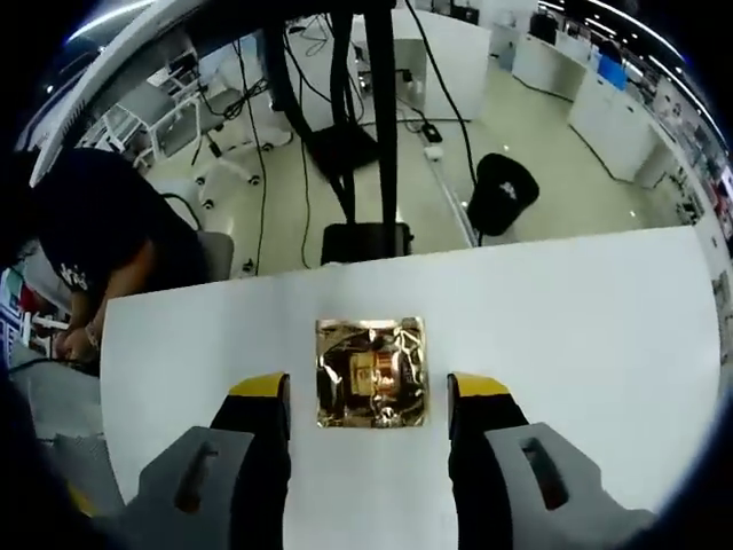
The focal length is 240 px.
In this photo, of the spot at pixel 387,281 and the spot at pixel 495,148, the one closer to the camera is the spot at pixel 387,281.
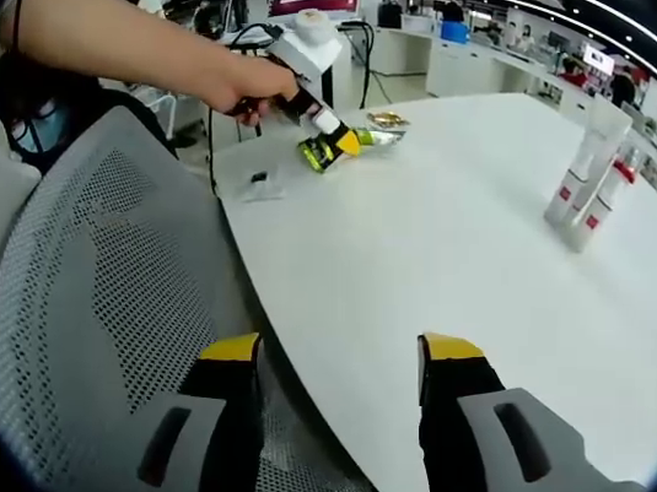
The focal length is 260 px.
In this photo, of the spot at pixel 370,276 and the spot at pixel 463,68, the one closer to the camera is the spot at pixel 370,276.
